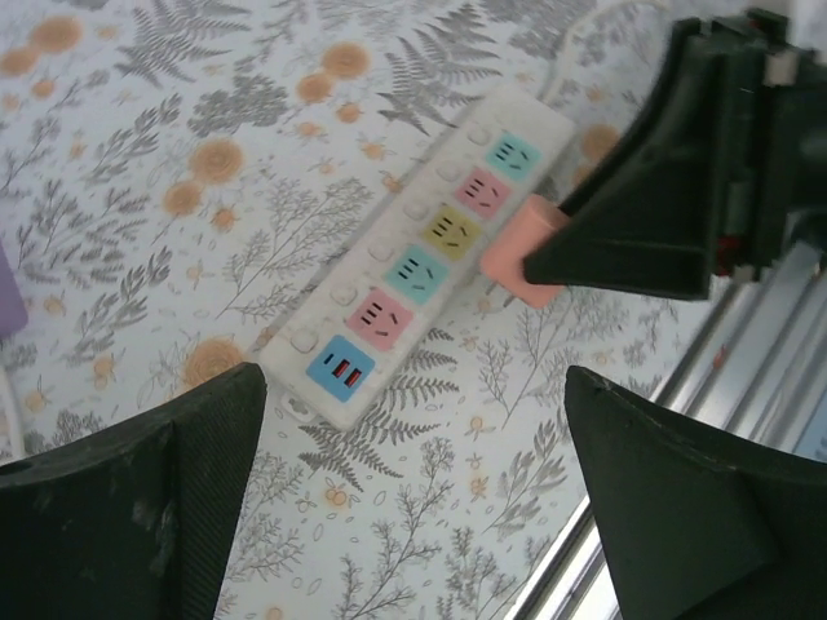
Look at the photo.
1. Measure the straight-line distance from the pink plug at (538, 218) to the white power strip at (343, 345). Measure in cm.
It comes to 15.9 centimetres.
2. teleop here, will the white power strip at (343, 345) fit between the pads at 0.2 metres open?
yes
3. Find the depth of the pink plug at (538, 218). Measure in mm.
Close to 240 millimetres.
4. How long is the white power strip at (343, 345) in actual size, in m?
Somewhere around 0.310 metres.
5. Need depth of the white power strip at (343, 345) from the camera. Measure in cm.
It's 33.9 centimetres away.
